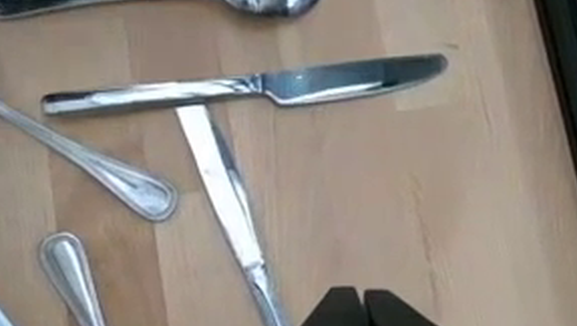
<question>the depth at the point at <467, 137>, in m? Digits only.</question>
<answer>0.374</answer>
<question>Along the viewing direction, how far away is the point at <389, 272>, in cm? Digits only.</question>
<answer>34.8</answer>
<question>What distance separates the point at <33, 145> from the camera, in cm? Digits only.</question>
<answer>33.5</answer>
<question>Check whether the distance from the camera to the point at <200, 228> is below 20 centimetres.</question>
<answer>no</answer>
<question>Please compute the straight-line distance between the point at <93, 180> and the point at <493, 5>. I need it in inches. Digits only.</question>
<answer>9.9</answer>
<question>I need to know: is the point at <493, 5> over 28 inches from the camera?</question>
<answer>no</answer>
